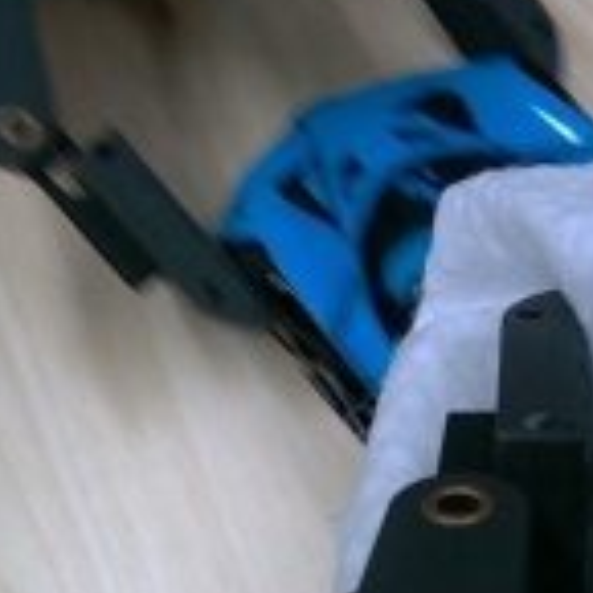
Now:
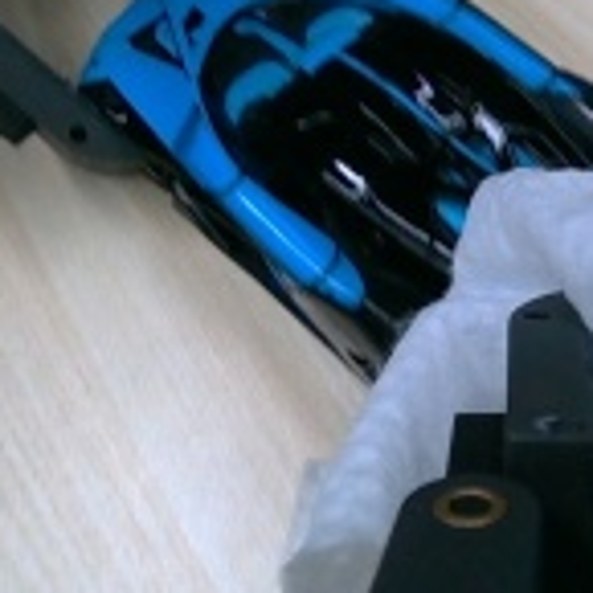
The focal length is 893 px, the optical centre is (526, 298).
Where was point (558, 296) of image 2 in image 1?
moved
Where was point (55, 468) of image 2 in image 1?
out of view
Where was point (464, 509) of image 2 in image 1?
on the gripper
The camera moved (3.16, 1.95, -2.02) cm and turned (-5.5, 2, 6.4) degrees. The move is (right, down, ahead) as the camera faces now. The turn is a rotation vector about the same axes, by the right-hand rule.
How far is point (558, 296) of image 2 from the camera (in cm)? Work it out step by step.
Match in image 1: it moved, so can't triangulate
Depth ≈ 9.5 cm
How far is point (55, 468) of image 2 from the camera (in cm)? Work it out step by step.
Match in image 1: out of view, so can't triangulate
Depth ≈ 15.6 cm
